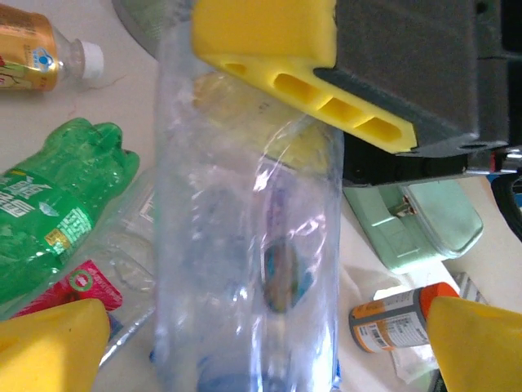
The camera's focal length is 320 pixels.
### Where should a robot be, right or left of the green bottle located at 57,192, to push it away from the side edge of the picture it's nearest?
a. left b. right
a

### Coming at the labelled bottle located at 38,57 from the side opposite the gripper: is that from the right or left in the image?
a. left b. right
a

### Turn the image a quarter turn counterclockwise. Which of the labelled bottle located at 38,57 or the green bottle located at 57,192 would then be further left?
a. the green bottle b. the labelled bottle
b

